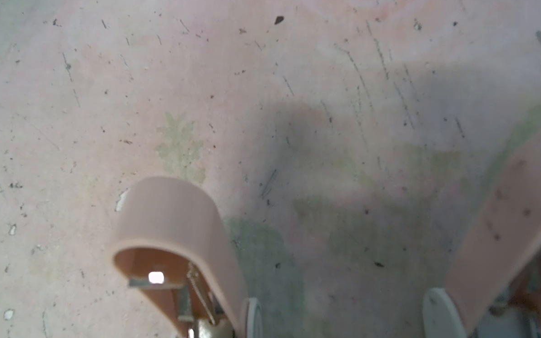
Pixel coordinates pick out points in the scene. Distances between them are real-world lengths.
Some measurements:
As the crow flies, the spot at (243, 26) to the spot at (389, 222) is 4.0 inches.
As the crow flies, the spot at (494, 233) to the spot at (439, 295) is 1.3 inches.
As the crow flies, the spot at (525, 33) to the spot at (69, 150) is 7.7 inches.
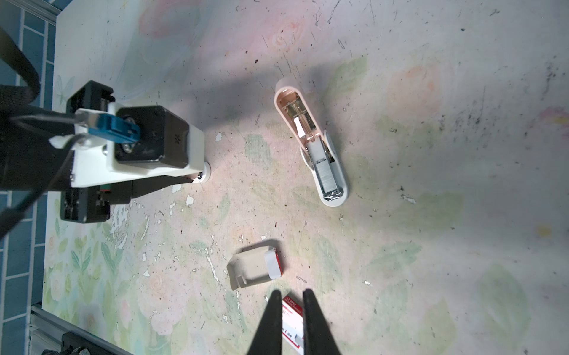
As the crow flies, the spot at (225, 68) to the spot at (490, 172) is 11.6 inches.
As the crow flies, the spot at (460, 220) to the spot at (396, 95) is 4.3 inches.
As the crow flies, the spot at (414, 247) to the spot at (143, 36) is 19.6 inches.
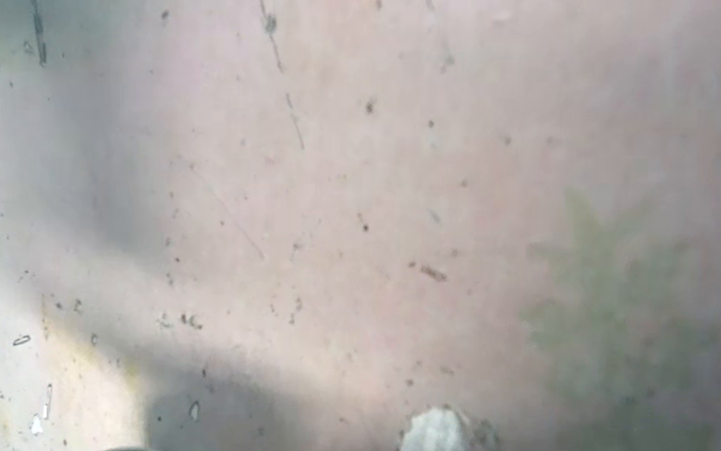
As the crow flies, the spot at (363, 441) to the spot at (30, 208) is 5.0 inches.
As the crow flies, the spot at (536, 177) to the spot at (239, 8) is 2.5 inches.
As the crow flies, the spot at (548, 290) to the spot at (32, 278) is 6.0 inches.
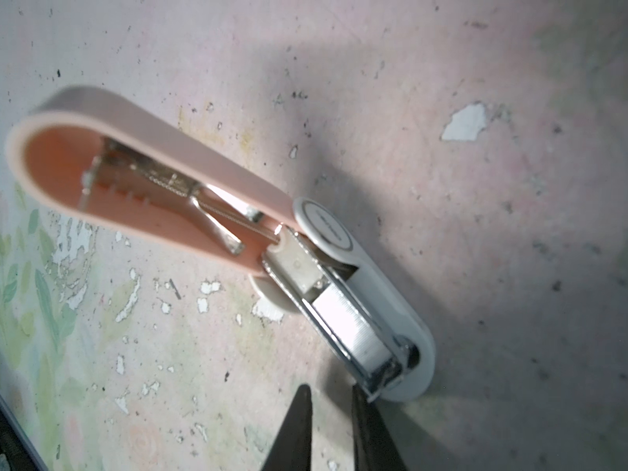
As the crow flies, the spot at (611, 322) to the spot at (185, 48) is 7.4 inches.
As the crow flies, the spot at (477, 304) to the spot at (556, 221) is 1.1 inches.
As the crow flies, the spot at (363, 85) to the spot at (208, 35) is 3.3 inches.
